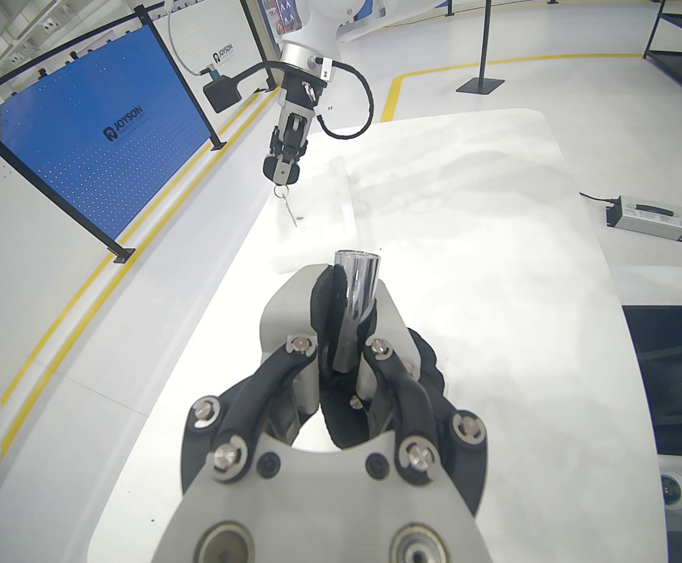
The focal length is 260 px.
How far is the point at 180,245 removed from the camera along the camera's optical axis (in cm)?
175.0

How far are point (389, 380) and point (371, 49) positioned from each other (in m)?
4.68

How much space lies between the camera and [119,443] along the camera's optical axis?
1012 millimetres

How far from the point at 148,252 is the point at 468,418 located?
2.22 metres

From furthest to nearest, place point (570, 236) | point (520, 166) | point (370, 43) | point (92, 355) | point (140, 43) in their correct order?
point (370, 43), point (140, 43), point (92, 355), point (520, 166), point (570, 236)

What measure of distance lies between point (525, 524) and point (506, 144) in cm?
61.4

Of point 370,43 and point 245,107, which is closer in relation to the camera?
point 245,107

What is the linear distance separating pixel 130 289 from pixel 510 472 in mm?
2025

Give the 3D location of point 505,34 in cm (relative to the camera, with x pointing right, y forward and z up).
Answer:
(198.4, 253.0, 278.3)

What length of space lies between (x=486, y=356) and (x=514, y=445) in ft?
0.31

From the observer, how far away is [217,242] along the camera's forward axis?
1652 millimetres

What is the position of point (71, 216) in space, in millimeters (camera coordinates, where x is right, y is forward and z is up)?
(-1650, 1539, 448)

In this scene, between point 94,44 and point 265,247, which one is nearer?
point 265,247

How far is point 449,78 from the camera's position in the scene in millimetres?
2183

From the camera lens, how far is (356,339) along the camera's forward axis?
0.357 feet

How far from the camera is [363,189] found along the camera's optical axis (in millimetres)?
536

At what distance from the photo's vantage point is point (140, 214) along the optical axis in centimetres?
203.4

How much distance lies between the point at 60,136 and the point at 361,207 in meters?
2.10

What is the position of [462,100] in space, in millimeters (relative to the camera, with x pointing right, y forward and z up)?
(1058, 1894, 1441)

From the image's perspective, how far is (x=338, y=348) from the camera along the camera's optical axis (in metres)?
0.11

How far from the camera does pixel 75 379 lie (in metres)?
1.29

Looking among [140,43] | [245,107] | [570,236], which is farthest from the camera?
[245,107]

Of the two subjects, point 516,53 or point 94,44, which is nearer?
point 94,44
